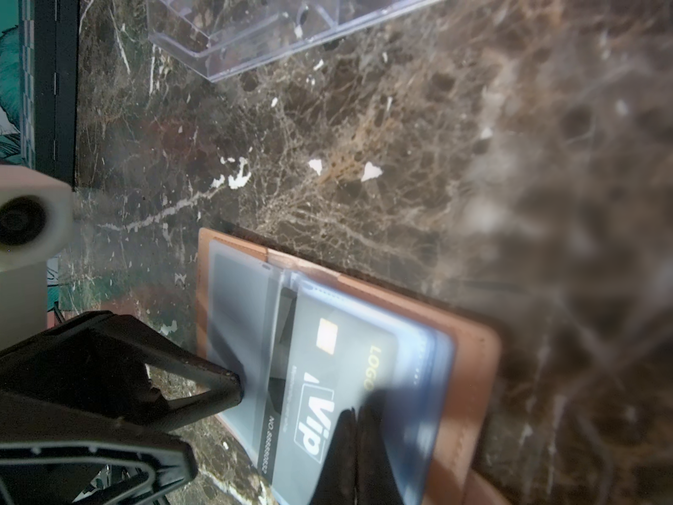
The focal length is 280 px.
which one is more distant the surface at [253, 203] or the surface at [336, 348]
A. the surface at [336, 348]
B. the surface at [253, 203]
B. the surface at [253, 203]

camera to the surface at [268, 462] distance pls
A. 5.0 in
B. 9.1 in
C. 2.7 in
A. 5.0 in

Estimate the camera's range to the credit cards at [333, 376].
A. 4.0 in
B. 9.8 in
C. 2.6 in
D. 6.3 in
A. 4.0 in

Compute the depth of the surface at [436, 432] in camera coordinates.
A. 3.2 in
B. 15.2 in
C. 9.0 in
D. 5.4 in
A. 3.2 in

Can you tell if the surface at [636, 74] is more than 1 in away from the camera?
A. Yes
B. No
A. Yes

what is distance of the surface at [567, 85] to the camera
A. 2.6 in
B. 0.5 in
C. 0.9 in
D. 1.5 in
A. 2.6 in

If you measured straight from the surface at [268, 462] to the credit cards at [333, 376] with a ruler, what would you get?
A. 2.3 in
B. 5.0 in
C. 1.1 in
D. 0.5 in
A. 2.3 in

